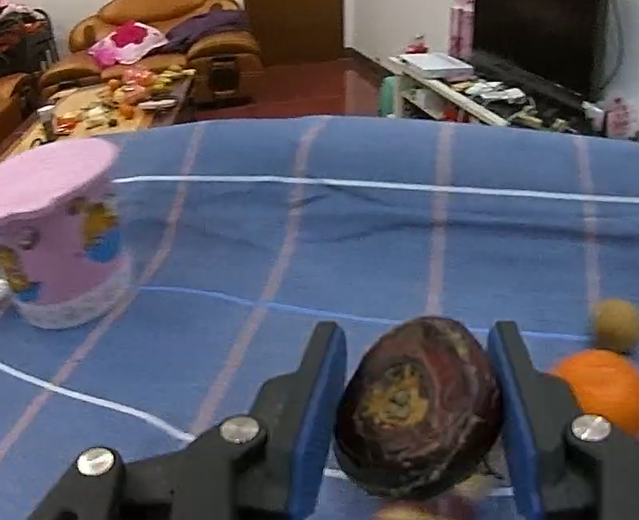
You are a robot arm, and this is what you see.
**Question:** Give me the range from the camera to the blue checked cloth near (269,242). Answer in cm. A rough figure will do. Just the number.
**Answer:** 31

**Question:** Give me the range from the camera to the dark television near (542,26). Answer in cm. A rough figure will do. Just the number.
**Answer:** 143

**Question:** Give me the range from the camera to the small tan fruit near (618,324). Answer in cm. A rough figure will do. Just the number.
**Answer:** 21

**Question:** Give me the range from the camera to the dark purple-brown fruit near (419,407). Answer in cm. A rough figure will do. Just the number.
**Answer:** 9

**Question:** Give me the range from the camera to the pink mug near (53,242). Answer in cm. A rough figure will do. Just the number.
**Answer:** 23

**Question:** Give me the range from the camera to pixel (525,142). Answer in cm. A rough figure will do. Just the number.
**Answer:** 29

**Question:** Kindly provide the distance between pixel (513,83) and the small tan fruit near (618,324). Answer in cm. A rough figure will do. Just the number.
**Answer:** 169

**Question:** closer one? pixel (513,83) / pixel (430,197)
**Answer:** pixel (430,197)

